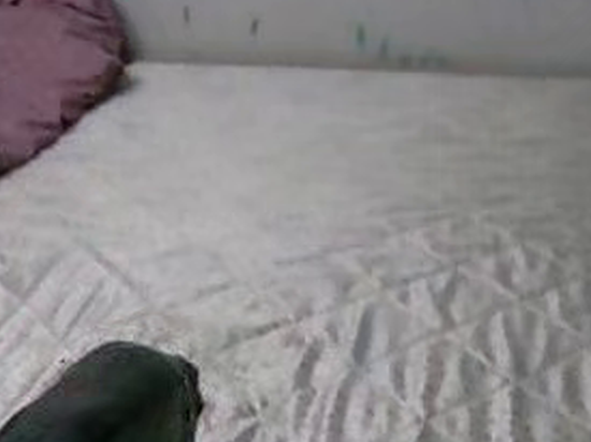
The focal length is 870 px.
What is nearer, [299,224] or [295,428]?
[295,428]

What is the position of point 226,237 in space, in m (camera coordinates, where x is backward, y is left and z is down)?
(-0.940, 0.070, 0.019)

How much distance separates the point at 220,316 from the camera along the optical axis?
31.70 inches

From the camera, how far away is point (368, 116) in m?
1.23

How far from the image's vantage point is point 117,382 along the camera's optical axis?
0.08 metres

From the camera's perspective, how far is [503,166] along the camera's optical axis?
1.06 metres

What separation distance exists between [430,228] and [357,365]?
0.824 feet

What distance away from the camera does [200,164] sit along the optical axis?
43.93 inches

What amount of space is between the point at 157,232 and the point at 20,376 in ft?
0.84

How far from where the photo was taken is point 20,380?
743 mm

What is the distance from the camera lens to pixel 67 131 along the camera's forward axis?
48.62 inches

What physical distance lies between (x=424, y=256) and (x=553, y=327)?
170 mm

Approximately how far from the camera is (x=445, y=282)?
2.725 feet

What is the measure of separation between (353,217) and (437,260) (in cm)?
13.1

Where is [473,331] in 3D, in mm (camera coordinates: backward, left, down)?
(-754, -157, 97)

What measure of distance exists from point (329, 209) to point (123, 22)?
0.68 metres

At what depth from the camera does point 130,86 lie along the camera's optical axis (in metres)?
1.38

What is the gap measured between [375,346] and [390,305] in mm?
65

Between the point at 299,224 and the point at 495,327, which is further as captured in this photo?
the point at 299,224

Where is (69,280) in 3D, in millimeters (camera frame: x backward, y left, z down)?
(-885, 217, 60)
